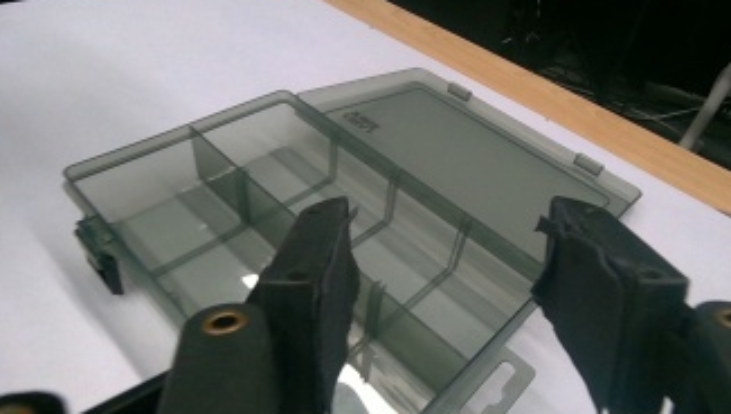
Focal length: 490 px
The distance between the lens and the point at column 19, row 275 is 0.246 m.
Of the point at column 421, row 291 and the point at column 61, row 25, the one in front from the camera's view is the point at column 421, row 291.
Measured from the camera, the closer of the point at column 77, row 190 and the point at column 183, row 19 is the point at column 77, row 190.
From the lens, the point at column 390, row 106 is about 0.380 m away.
